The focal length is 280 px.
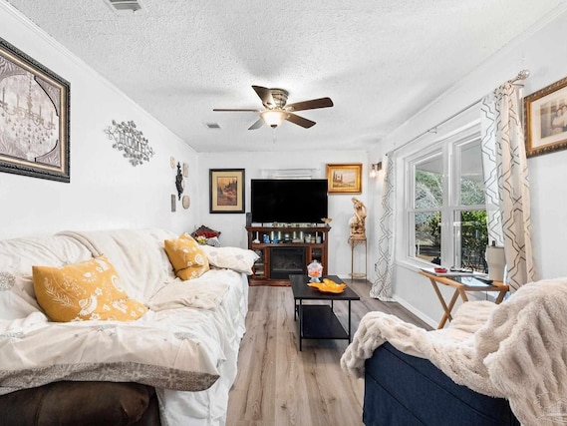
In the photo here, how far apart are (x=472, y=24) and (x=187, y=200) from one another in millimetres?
4043

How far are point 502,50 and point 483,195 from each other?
1.15 metres

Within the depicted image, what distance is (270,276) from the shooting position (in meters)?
4.65

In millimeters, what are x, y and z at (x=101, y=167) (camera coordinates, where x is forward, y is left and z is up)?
(2339, 1594, 400)

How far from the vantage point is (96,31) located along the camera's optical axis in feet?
5.65

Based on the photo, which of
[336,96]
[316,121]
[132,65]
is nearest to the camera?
[132,65]

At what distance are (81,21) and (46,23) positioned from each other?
8.7 inches

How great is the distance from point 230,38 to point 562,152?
212 centimetres

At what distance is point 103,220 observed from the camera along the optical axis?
92.9 inches

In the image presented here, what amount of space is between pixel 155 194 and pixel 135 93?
1.22 metres

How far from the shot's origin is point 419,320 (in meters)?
3.16

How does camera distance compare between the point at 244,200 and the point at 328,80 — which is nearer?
the point at 328,80

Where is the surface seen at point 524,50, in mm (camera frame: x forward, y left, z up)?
(1904, -1585, 1073)

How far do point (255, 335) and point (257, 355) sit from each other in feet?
1.24

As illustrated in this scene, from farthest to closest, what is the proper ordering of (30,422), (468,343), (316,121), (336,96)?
(316,121) > (336,96) > (468,343) > (30,422)

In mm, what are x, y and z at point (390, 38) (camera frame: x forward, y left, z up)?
(1866, -700, 1154)

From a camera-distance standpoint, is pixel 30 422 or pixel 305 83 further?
pixel 305 83

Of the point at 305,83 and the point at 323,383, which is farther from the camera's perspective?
the point at 305,83

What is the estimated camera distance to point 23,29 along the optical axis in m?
1.60

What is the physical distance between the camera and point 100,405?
0.80m

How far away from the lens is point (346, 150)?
5078 mm

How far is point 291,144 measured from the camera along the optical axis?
4.60 meters

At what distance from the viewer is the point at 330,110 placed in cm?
315
